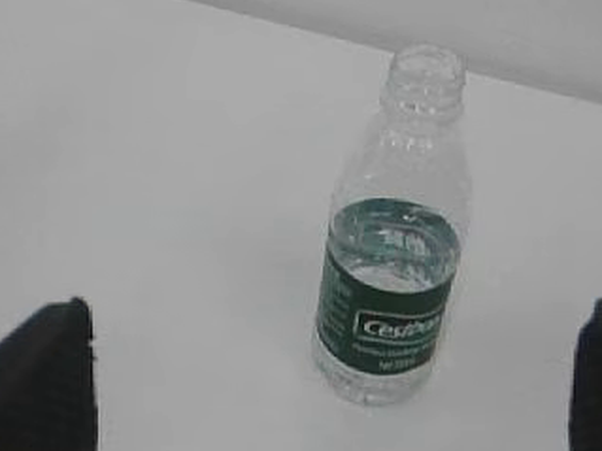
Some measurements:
the bottle at (399,208)_width: 5.7 cm
